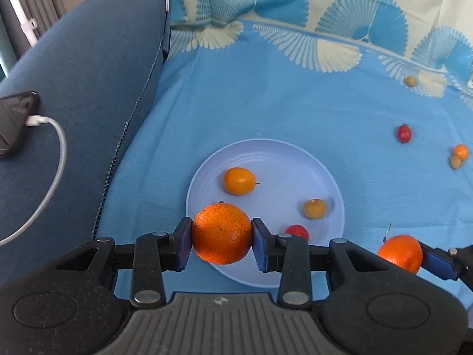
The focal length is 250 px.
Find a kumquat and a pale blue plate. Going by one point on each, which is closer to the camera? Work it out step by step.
Kumquat: at (238, 181), depth ≈ 29.4 cm
Pale blue plate: at (298, 160), depth ≈ 32.5 cm
Depths: 29.4 < 32.5
Closer to the camera: kumquat
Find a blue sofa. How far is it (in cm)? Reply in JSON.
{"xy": [71, 99], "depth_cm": 22.8}
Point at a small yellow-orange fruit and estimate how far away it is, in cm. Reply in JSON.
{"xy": [315, 209], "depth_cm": 28.3}
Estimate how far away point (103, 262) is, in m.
0.073
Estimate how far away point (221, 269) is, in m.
0.243
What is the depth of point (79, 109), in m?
0.234
